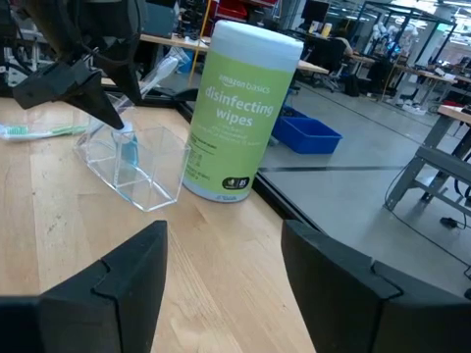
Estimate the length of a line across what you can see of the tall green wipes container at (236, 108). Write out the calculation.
Actual size ≈ 9.8 cm
Edges: (196, 102), (273, 125)
Size in pixels = √((273 − 196)² + (125 − 102)²) = 80 px
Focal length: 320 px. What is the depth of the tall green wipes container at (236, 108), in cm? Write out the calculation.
Distance from the camera = focal length × actual size / size in pixels = 320 × 9.8 / 80 = 39.2 cm
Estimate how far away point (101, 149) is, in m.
0.398
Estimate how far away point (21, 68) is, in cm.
57.0
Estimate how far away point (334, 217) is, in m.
2.221
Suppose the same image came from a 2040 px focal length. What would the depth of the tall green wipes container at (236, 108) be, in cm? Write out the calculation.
Distance from the camera = focal length × actual size / size in pixels = 2040 × 9.8 / 80 = 249.9 cm
